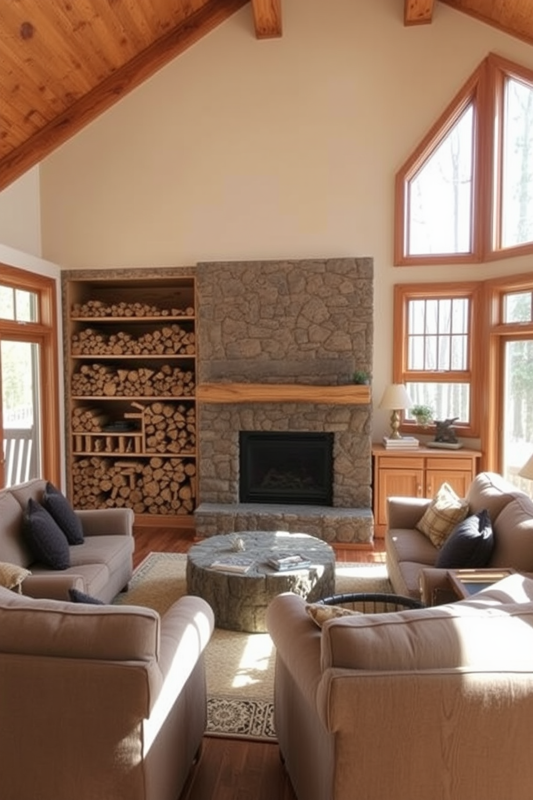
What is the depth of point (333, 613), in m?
1.824
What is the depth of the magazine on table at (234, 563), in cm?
346.9
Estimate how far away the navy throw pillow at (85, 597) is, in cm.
201.2
